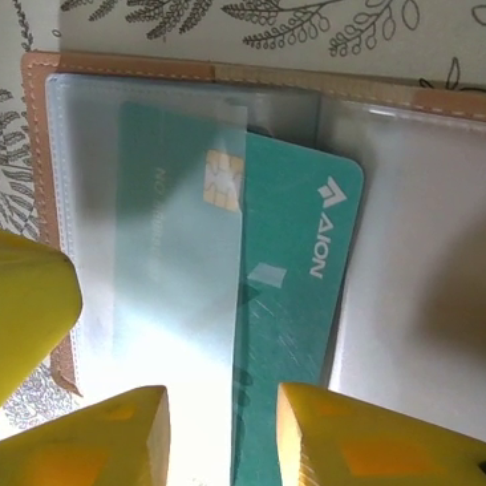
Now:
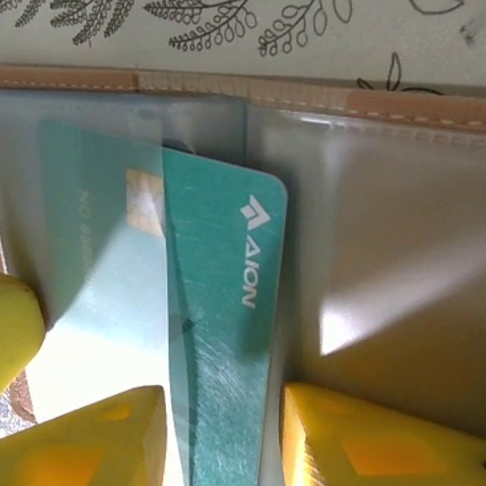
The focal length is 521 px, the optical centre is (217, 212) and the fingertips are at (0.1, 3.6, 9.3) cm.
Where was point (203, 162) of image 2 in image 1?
[285, 146]
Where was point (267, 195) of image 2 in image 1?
[345, 177]
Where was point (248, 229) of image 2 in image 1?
[324, 207]
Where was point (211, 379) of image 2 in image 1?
[270, 343]
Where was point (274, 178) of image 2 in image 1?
[352, 162]
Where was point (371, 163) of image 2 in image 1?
[430, 153]
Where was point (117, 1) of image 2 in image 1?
[195, 2]
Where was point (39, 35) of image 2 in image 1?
[112, 29]
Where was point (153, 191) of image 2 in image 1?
[233, 171]
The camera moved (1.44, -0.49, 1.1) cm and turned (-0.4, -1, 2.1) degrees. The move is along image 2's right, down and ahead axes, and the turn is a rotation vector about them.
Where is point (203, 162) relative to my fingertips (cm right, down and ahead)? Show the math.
Match in image 1: (285, 146)
Lens distortion: small
With the camera's turn undone = (285, 146) rotated by (0.4, 1, -2.1) degrees = (292, 140)
Disparity in x = 292 - 203 = 89 px
Pixels from centre = 292 - 217 = 75 px
Depth = (focal length · move right - pixels from centre · move ahead) / disparity = (521 · 1.44 - 75 · 1.1) / 89 = (750.24 - 82.5) / 89 = 667.74 / 89 = 7.5 cm
Right of the camera = (x - centre x) · depth / focal length = (203 - 217) · 7.5 / 521 = -0.2 cm
Down from the camera = (y - centre y) · depth / focal length = (162 - 212) · 7.5 / 521 = -0.7 cm
Offset = (right, down, depth) - fingertips = (-0.2, -0.7, 7.5) - (0.1, 3.6, 9.3) = (-0.3, -4.3, -1.8) cm
Between the fingers? no
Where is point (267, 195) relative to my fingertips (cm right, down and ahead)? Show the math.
Match in image 1: (345, 177)
Lens distortion: small
With the camera's turn undone = (345, 177) rotated by (0.4, 1, -2.1) degrees = (353, 168)
Disparity in x = 353 - 267 = 86 px
Pixels from centre = 353 - 217 = 136 px
Depth = (focal length · move right - pixels from centre · move ahead) / disparity = (521 · 1.44 - 136 · 1.1) / 86 = (750.24 - 149.6) / 86 = 600.64 / 86 = 7.0 cm
Right of the camera = (x - centre x) · depth / focal length = (267 - 217) · 7.0 / 521 = 0.7 cm
Down from the camera = (y - centre y) · depth / focal length = (195 - 212) · 7.0 / 521 = -0.2 cm
Offset = (right, down, depth) - fingertips = (0.7, -0.2, 7.0) - (0.1, 3.6, 9.3) = (0.6, -3.8, -2.3) cm
Between the fingers? no
